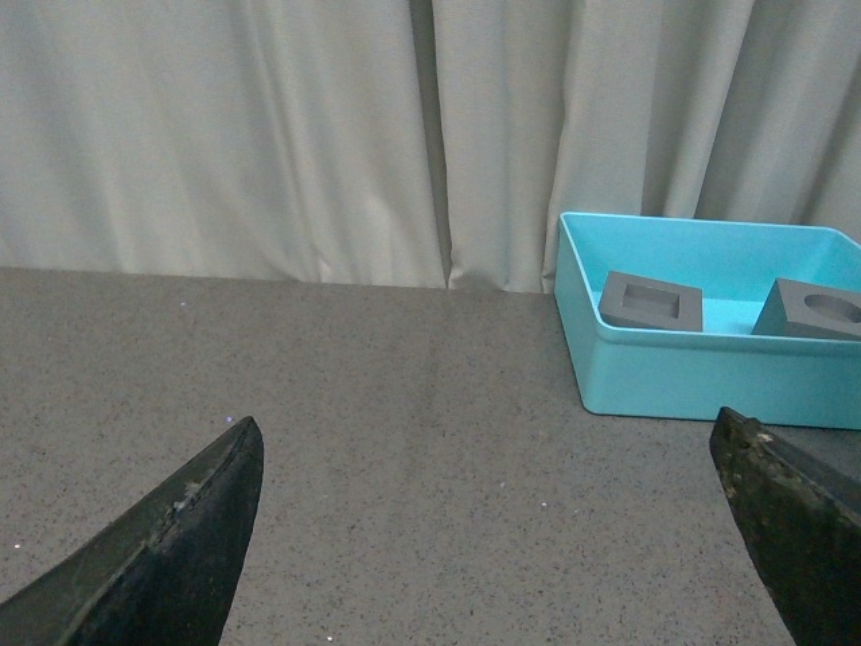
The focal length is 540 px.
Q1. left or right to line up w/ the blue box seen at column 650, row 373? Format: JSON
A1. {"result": "right"}

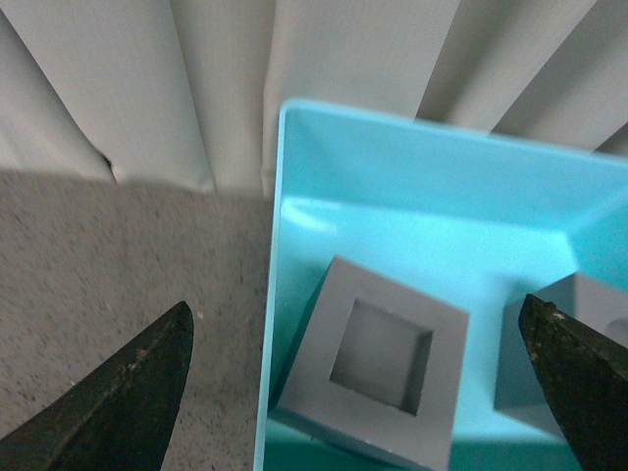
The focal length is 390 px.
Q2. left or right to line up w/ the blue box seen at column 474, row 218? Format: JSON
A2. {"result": "right"}

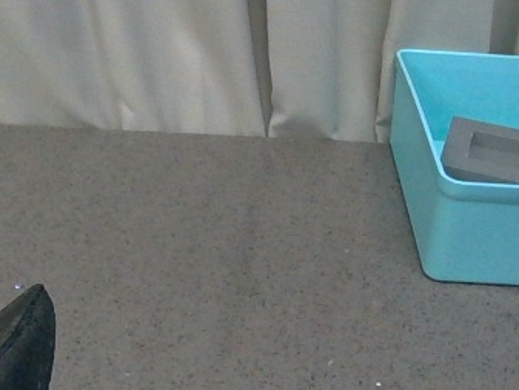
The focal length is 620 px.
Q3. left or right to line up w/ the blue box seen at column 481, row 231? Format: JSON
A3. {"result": "right"}

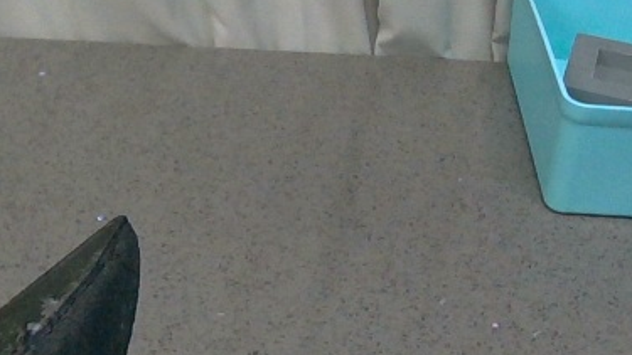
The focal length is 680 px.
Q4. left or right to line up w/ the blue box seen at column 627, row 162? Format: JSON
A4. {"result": "right"}

